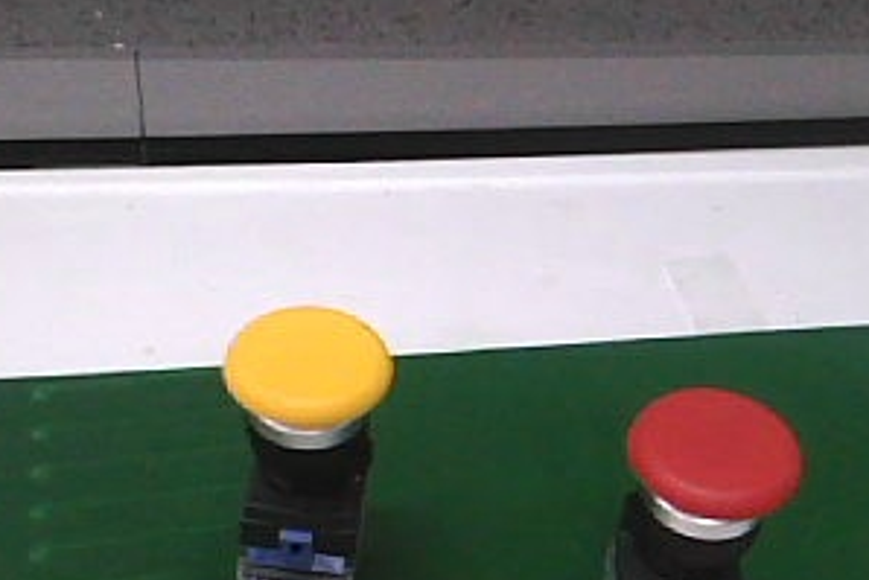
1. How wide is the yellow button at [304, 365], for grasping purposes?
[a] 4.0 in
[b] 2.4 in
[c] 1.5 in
c
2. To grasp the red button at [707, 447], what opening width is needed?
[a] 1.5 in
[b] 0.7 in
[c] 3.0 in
a
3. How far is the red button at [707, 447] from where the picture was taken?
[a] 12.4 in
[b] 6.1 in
a
